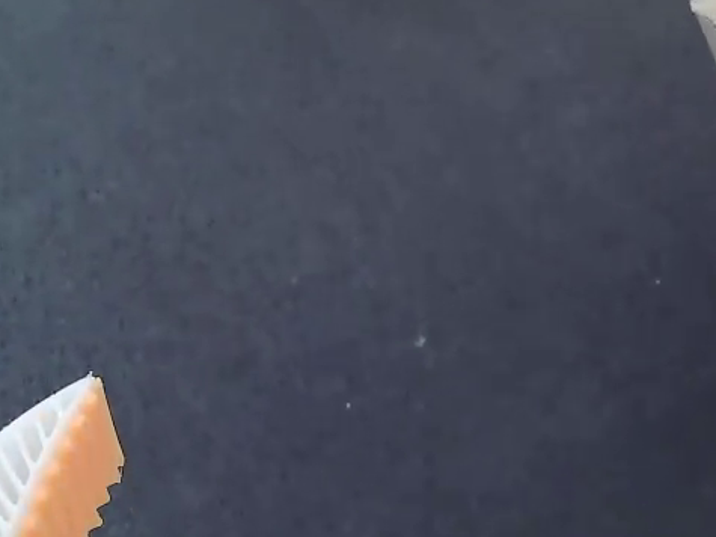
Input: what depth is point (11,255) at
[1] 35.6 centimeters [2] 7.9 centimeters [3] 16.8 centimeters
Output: [1]
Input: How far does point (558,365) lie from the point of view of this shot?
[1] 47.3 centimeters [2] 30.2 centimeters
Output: [2]
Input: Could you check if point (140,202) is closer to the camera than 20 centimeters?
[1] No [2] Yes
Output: [1]
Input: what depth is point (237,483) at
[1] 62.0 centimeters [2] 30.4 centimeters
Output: [2]
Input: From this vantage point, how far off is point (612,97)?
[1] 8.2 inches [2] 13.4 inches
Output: [2]
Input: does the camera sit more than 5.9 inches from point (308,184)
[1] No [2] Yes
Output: [2]
